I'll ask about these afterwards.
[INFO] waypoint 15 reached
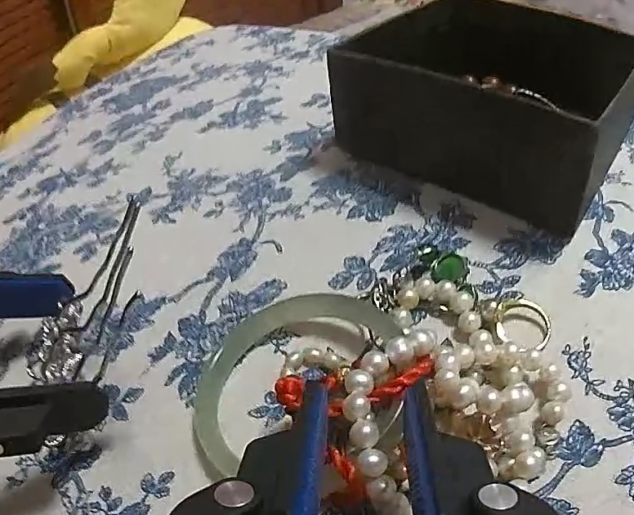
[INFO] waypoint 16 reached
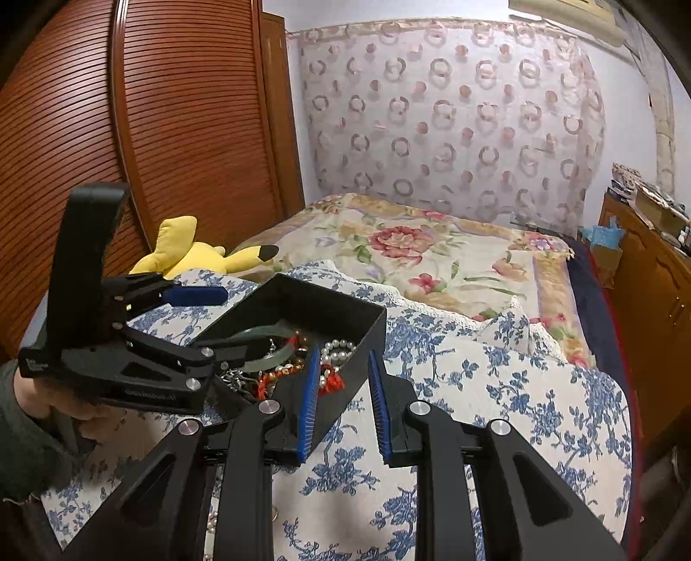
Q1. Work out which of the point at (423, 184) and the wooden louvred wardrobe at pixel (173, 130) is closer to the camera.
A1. the wooden louvred wardrobe at pixel (173, 130)

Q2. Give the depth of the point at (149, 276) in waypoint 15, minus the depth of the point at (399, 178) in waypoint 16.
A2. -166.1 cm

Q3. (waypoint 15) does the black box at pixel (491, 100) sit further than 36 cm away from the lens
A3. no

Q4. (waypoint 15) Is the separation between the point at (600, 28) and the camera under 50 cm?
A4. yes

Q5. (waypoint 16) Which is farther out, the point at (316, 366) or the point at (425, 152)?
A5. the point at (425, 152)

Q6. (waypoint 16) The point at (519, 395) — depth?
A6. 18.7 cm

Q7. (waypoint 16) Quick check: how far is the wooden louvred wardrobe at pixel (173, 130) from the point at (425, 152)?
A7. 160.5 cm

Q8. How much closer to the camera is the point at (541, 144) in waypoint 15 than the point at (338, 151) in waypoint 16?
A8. 177.2 cm

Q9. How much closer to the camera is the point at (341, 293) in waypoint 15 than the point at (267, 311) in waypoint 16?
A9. 8.7 cm

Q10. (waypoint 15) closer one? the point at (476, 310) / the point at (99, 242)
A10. the point at (476, 310)

